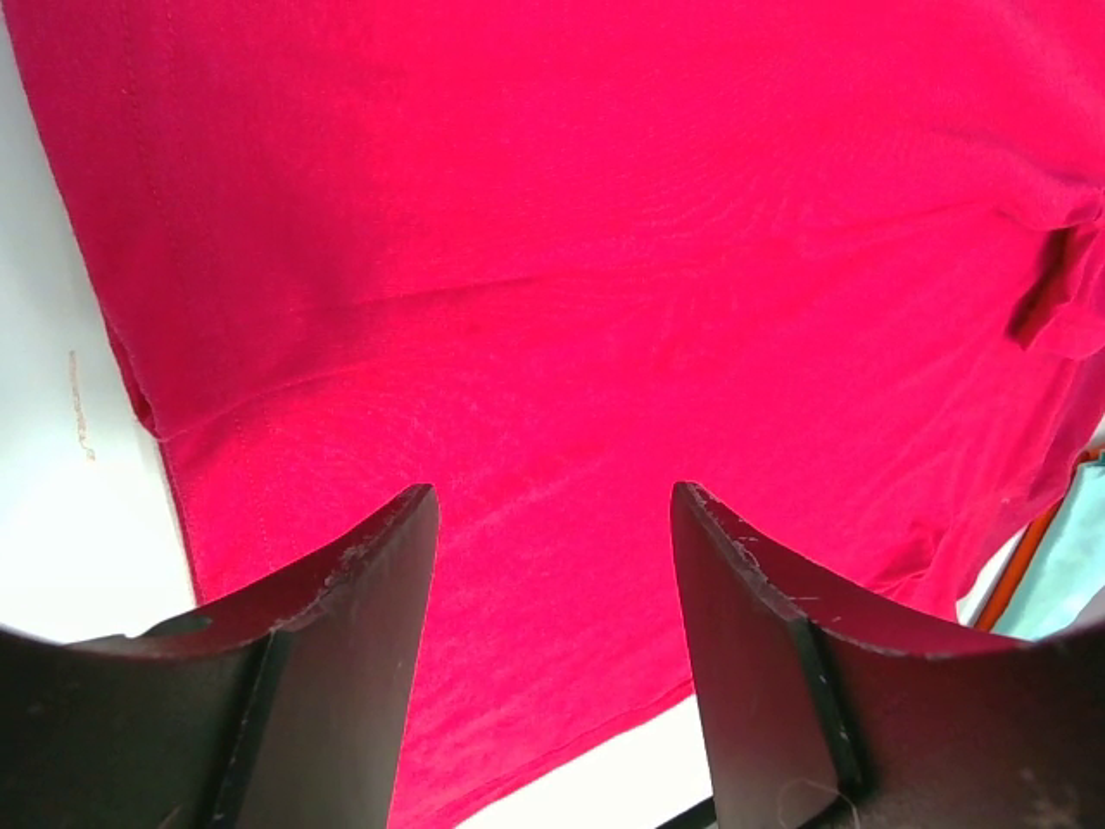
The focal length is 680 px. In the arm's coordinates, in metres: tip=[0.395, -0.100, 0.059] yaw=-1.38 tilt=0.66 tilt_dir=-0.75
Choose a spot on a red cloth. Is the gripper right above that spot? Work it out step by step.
Red cloth: pixel (543, 259)
Spot straight below the gripper: (460, 405)
Offset right in the picture ≈ 0.027 m
Offset up in the picture ≈ 0.038 m
Picture right, in the arm's axes = (cos(yaw), sin(yaw)) = (cos(-1.38), sin(-1.38)) = (0.190, -0.982)
Picture up, in the arm's axes = (-sin(yaw), cos(yaw)) = (0.982, 0.190)
Move = offset right × picture right + offset up × picture up = 0.027 × (0.190, -0.982) + 0.038 × (0.982, 0.190) = (0.042, -0.019) m
New position = tip + move = (0.395, -0.100) + (0.042, -0.019) = (0.437, -0.119) m
Distance to move = √(0.042² + (-0.019)²) = 0.046 m
Lined up (within 0.02 m)? 0.046 ≥ 0.02, so no
